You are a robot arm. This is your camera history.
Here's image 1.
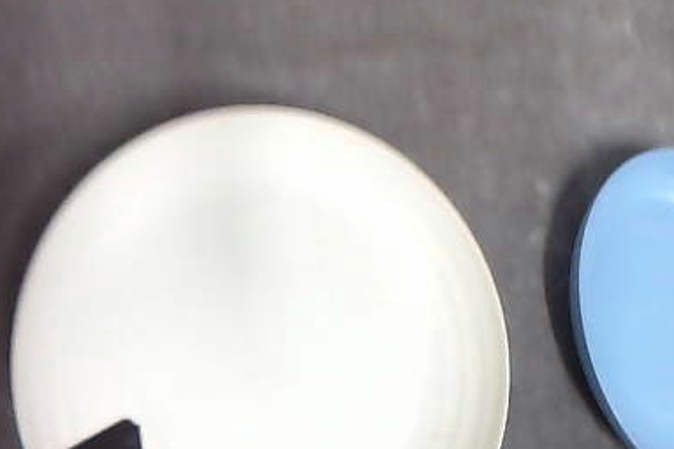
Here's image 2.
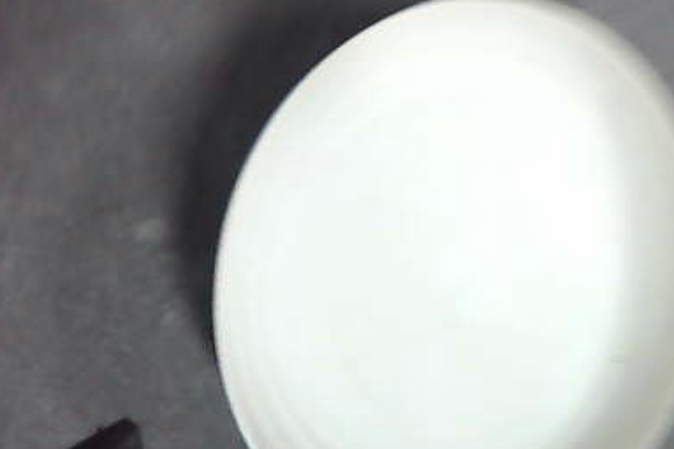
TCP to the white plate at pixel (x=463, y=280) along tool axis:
18.2cm
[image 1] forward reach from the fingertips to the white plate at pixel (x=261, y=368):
18.4cm
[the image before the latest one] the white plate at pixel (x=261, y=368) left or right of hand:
left
